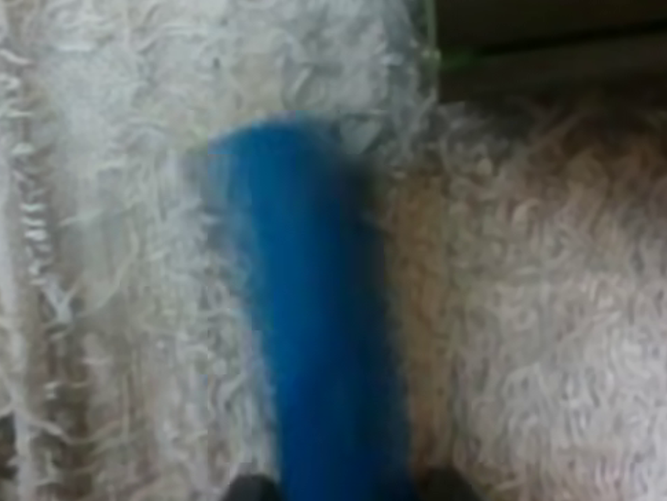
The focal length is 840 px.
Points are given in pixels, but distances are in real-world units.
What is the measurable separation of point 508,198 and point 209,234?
43 millimetres

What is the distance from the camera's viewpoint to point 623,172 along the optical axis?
0.380 ft

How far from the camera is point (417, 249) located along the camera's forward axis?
11.9 centimetres

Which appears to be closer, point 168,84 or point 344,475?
point 344,475

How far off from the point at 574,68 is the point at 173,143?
0.06 meters

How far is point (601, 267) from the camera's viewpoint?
0.381ft

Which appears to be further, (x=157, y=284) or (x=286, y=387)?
(x=157, y=284)

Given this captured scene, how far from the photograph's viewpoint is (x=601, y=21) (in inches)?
3.49

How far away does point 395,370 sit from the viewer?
117mm

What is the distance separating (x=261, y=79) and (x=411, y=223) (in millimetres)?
30

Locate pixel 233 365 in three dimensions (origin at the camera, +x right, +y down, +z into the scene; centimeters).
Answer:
(-1.5, 1.7, 12.3)

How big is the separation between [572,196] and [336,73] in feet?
0.12

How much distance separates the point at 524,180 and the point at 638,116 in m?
0.02

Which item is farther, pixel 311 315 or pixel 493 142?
pixel 493 142

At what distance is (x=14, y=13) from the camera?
0.415 feet

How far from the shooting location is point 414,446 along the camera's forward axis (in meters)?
0.12

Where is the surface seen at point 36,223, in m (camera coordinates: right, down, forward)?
(-0.045, -0.004, 0.126)

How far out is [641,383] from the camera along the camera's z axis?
4.55 inches

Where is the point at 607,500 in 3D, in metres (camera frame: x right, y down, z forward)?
(0.038, 0.035, 0.116)

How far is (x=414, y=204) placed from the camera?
11.9 centimetres

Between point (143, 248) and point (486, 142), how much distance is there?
5.2 centimetres
